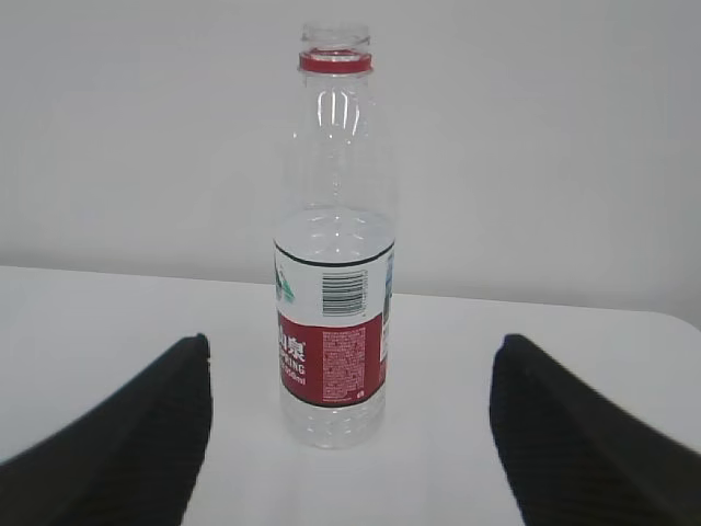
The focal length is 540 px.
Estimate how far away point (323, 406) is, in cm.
29.3
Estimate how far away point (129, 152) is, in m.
0.448
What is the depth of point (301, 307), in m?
0.267
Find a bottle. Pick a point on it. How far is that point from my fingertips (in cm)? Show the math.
Where the fingertips would meet: at (347, 356), depth ≈ 12.1 cm
Bottle: at (334, 232), depth ≈ 25.2 cm
Forward = object depth - fingertip depth = 25.2 - 12.1 = 13.1 cm
Right of the fingertips ≈ -0.7 cm
Down from the fingertips ≈ -3.0 cm
Straight-line distance = √(forward² + right² + down²) = √(13.1² + (-0.7)² + (-3.0)²) = 13.5 cm
